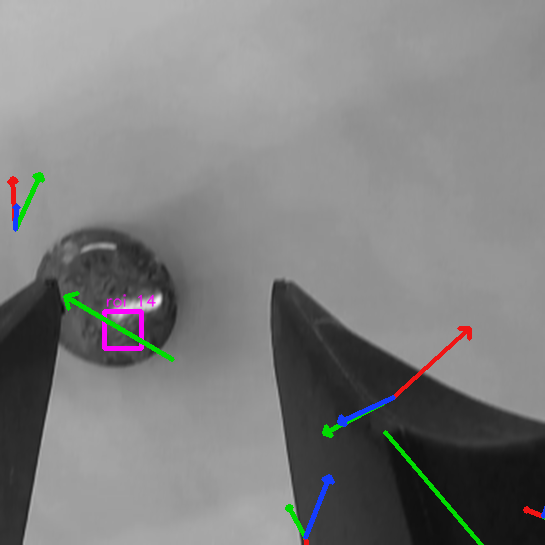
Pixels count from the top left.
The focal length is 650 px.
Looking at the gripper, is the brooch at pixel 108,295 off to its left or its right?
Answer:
Left.
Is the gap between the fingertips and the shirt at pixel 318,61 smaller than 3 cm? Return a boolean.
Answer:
False
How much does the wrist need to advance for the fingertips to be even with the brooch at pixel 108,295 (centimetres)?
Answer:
2.2 cm.
